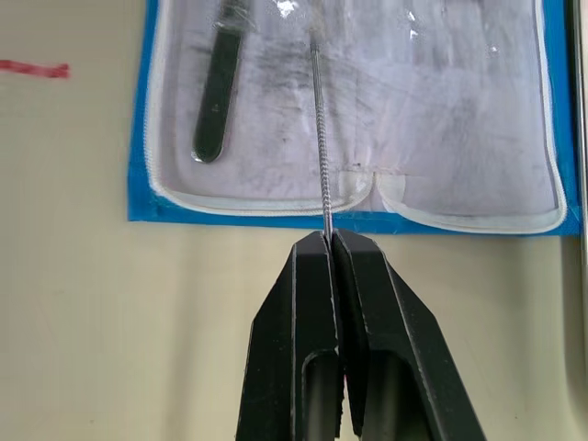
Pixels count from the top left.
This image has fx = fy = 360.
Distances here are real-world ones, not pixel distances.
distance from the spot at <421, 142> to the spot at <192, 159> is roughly 4in
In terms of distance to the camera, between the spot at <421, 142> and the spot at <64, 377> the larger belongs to the spot at <421, 142>.
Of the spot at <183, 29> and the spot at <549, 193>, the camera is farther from the spot at <549, 193>.
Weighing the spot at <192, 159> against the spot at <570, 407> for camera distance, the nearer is the spot at <192, 159>.
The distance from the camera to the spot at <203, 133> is 5in.
